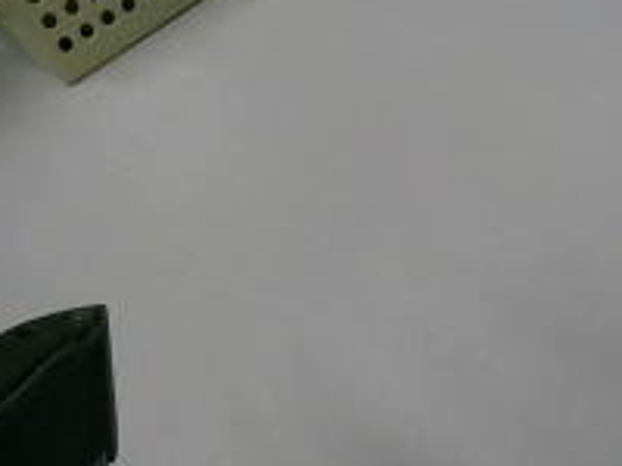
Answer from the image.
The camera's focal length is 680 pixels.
The camera is separated from the surface at x=17, y=4 by 0.383 m.
The camera is separated from the surface at x=489, y=1 by 0.328 m.
The camera is separated from the surface at x=17, y=315 by 0.291 m.
The camera is separated from the surface at x=157, y=212 by 0.306 m.
The camera is separated from the surface at x=35, y=100 by 0.427 m.
The camera is separated from the surface at x=269, y=73 by 0.353 m.
